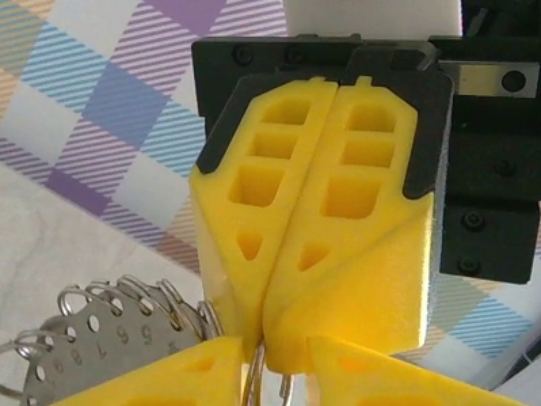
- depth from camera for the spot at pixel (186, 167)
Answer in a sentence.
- The depth of the spot at pixel (186, 167) is 715 mm.
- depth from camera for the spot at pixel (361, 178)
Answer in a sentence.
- The depth of the spot at pixel (361, 178) is 103 mm.
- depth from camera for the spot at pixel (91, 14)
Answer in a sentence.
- The depth of the spot at pixel (91, 14) is 627 mm.
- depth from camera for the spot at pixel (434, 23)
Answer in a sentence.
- The depth of the spot at pixel (434, 23) is 145 mm.
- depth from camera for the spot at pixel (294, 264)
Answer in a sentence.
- The depth of the spot at pixel (294, 264) is 92 mm.
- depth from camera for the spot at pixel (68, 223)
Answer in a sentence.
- The depth of the spot at pixel (68, 223) is 640 mm.
